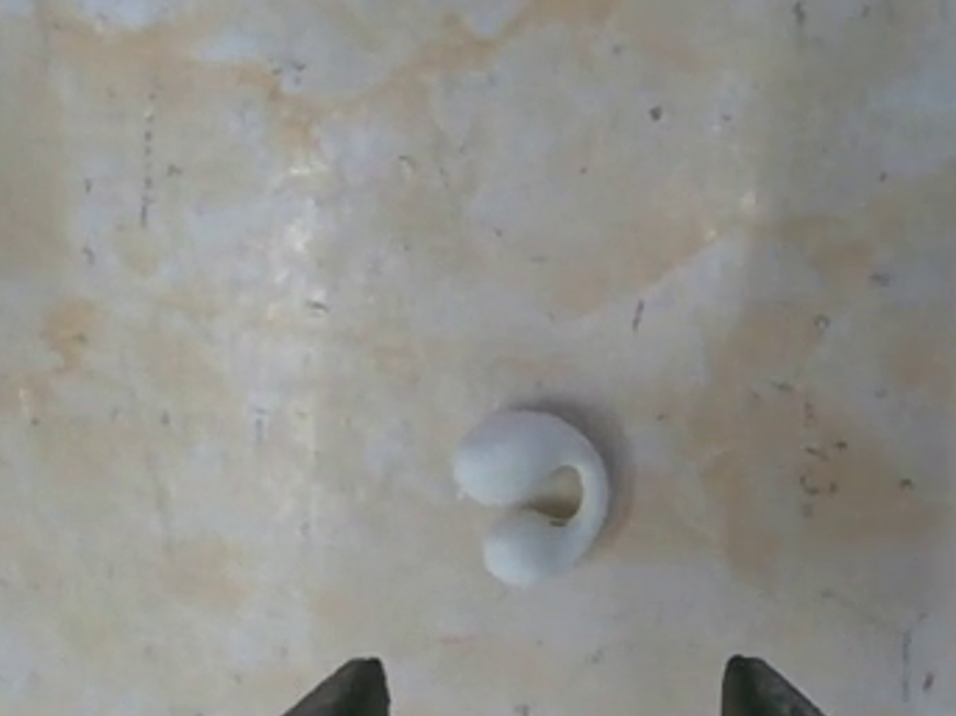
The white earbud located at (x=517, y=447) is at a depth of 18.3 cm.
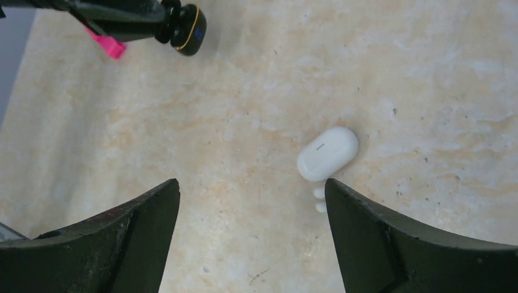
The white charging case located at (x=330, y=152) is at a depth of 26.3 cm.
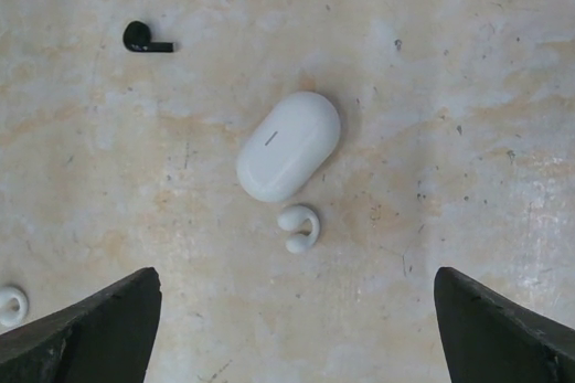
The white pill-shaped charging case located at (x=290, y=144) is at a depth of 25.3 cm.
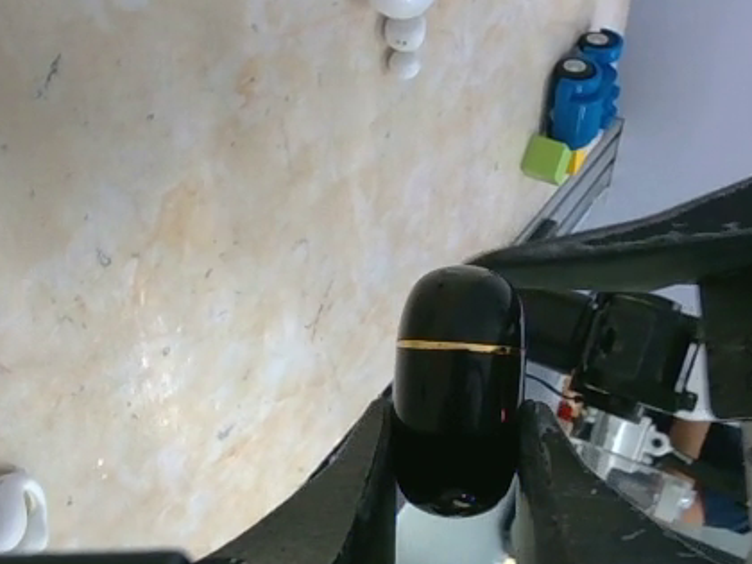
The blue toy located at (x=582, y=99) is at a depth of 52.9 cm.
